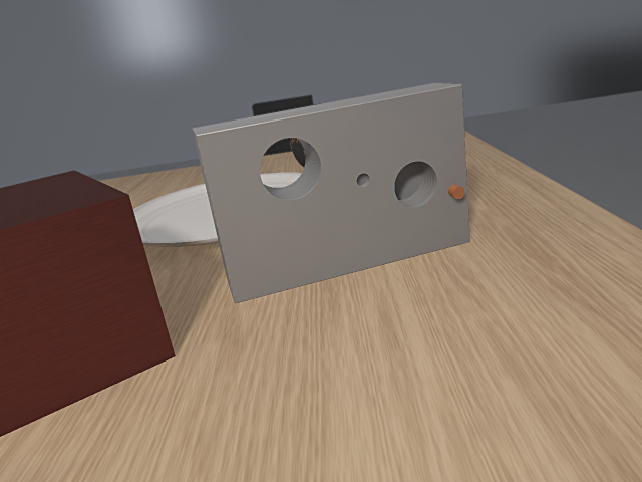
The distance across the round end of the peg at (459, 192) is 0.3 inches.
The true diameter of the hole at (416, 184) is 1.1 inches.
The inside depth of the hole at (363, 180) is 0.2 inches.
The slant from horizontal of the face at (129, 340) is 90°.
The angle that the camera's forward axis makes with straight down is 70°.
